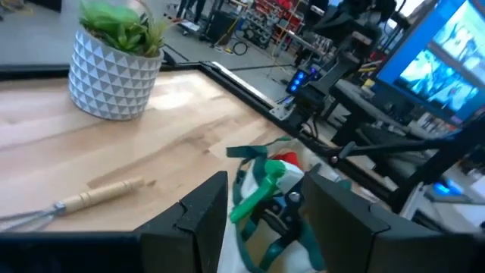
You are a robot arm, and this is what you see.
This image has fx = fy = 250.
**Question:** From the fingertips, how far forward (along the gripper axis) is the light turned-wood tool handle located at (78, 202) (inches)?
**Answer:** 5.2 inches

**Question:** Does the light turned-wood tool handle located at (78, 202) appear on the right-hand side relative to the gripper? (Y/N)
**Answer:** N

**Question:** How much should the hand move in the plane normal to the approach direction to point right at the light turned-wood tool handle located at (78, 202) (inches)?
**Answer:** left: 7.7 inches / down: 4.0 inches

